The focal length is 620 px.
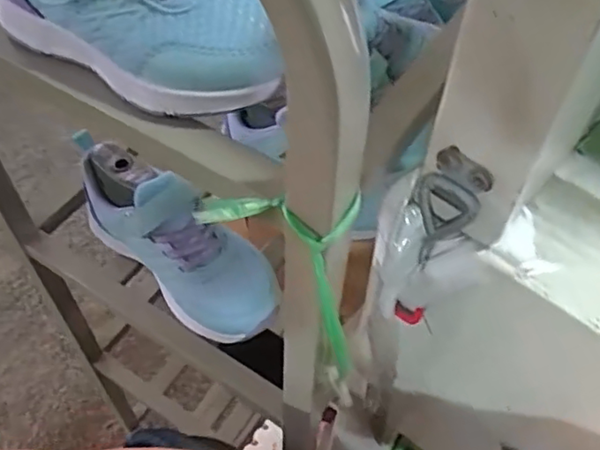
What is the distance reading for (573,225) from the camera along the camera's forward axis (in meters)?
0.270

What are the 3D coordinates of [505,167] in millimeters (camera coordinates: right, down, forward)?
(74, -21, 228)

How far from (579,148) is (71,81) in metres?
0.235

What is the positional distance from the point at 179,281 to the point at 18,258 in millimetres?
1278

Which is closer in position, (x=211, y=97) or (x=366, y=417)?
(x=211, y=97)

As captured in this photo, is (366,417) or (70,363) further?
(70,363)

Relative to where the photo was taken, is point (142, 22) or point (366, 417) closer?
point (142, 22)

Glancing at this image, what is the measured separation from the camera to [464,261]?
262 millimetres

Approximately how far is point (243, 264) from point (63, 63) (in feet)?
0.661

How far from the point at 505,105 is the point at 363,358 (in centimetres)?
20.9

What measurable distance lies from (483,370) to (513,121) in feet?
0.478

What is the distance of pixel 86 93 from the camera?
0.862 feet

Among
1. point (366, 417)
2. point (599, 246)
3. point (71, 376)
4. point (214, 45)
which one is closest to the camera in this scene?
point (214, 45)

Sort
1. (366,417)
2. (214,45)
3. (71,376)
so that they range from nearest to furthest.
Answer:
(214,45) < (366,417) < (71,376)

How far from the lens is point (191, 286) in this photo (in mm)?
433

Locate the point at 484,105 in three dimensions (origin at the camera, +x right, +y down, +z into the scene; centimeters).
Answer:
(6.3, -4.1, 21.6)

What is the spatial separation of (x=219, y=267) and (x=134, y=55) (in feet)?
0.697

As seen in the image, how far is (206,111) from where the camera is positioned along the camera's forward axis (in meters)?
0.244

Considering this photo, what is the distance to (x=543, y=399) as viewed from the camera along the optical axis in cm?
28.9

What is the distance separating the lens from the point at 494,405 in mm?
321

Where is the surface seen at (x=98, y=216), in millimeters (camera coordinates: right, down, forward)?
(-158, -7, 475)

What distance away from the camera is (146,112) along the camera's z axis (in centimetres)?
25.5

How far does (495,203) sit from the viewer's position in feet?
0.789
